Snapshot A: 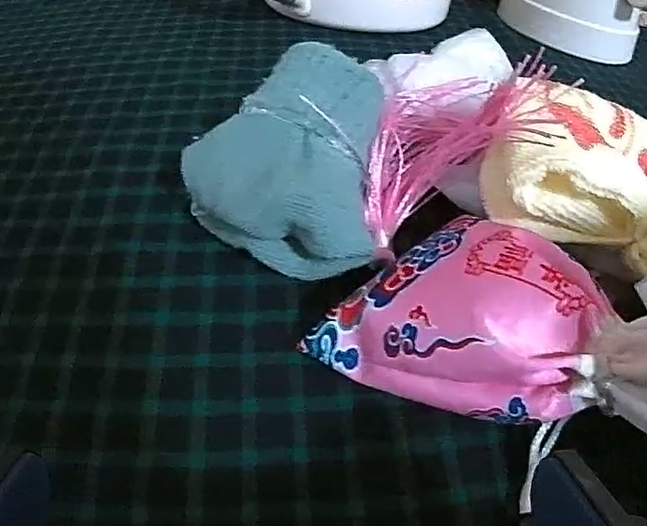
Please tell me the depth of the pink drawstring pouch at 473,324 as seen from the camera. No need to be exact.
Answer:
Approx. 14 cm
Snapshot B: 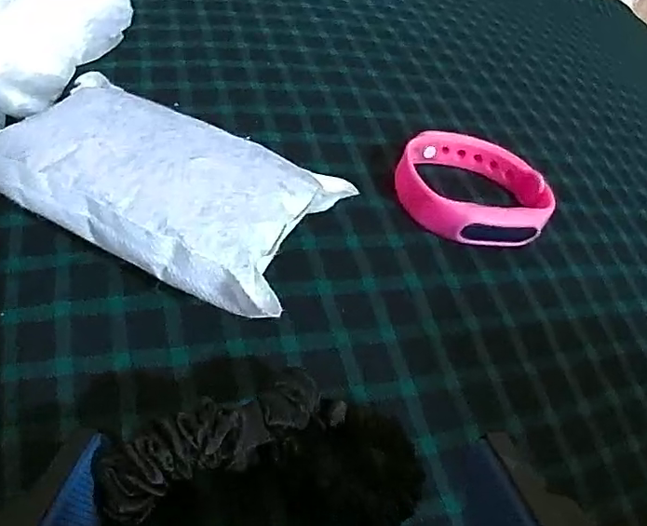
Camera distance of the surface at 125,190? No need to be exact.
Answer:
Approx. 13 cm
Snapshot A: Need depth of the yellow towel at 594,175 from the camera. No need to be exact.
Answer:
Approx. 17 cm
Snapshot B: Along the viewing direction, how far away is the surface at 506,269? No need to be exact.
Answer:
Approx. 19 cm
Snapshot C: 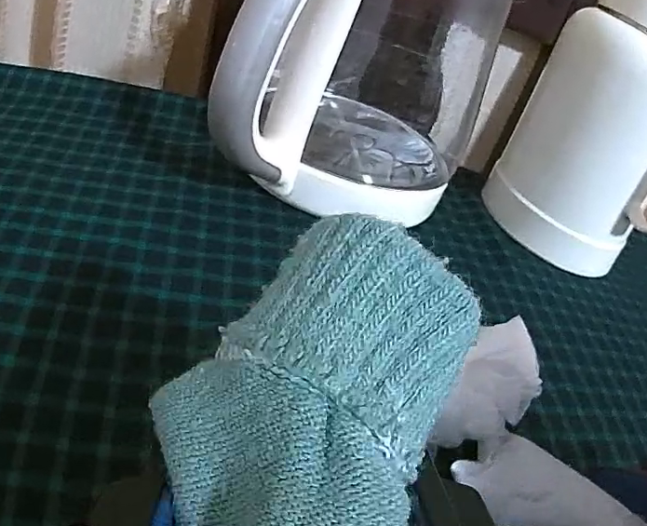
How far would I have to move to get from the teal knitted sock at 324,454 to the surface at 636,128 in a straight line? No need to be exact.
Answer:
Approx. 36 cm
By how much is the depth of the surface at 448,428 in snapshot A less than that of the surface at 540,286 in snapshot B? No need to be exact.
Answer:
3 cm
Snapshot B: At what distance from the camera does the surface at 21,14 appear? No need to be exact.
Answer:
Approx. 15 cm
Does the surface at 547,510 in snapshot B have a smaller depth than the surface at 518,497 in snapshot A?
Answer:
Yep
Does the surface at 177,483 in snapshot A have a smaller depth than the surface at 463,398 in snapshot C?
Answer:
Yep
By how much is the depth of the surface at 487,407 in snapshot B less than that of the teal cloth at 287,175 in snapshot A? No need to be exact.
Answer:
4 cm
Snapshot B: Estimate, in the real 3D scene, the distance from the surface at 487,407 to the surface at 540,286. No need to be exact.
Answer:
Approx. 6 cm
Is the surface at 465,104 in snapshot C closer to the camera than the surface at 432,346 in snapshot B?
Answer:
Nope
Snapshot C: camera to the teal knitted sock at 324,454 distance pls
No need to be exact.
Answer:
Approx. 8 cm
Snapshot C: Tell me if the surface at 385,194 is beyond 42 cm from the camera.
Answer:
Nope
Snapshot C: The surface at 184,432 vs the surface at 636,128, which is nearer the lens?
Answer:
The surface at 184,432
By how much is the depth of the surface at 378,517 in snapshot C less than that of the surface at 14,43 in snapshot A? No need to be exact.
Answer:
27 cm
